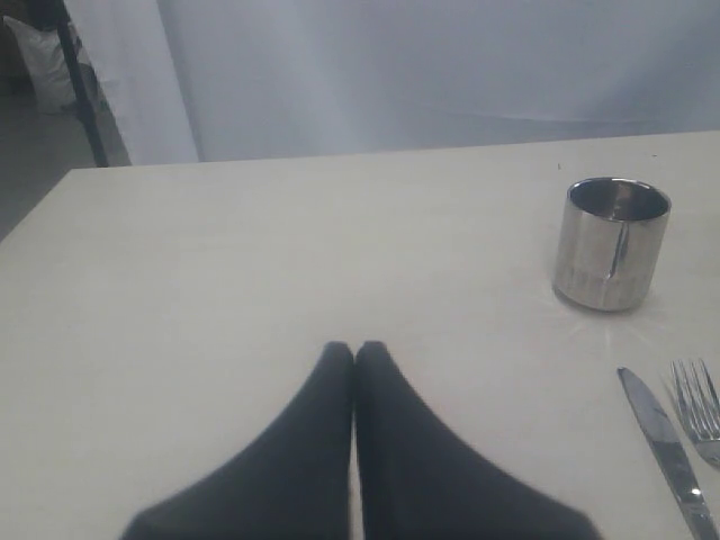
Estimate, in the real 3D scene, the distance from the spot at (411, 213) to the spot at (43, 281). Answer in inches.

That's roughly 13.5in.

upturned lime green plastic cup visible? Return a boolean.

false

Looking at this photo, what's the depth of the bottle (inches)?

This photo doesn't show any bottle.

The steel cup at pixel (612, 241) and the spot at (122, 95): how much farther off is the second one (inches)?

by 16.7in

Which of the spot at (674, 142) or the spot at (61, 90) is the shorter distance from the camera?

Going with the spot at (674, 142).

